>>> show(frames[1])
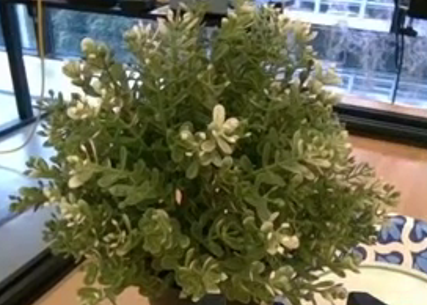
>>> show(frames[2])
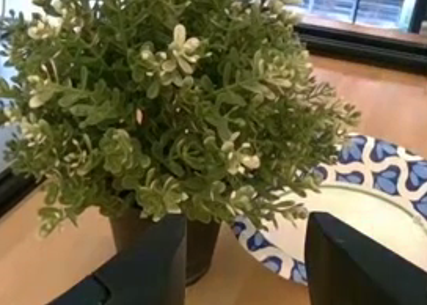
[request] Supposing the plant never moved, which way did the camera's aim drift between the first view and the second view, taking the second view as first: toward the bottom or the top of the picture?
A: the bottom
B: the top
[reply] B
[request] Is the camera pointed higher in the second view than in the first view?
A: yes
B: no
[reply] B
